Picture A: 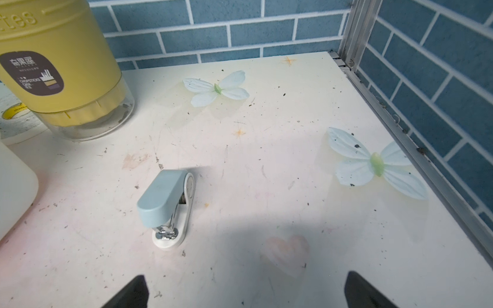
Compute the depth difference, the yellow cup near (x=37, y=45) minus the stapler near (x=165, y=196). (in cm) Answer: 3.0
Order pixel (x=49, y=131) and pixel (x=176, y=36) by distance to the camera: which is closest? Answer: pixel (x=49, y=131)
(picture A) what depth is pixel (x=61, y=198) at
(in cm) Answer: 20.4
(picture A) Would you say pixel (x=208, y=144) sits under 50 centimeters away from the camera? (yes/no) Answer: yes
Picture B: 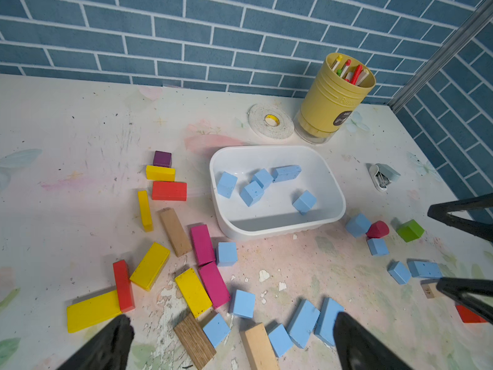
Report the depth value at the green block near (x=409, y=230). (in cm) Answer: 46.5
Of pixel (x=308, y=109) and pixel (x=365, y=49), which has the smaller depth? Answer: pixel (x=308, y=109)
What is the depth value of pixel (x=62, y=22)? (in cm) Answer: 36.5
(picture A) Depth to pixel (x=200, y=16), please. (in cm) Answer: 36.2
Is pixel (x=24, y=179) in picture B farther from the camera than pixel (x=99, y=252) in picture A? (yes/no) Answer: yes
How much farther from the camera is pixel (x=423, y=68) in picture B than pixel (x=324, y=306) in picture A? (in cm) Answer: 58.8
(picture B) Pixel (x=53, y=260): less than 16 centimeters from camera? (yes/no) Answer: no
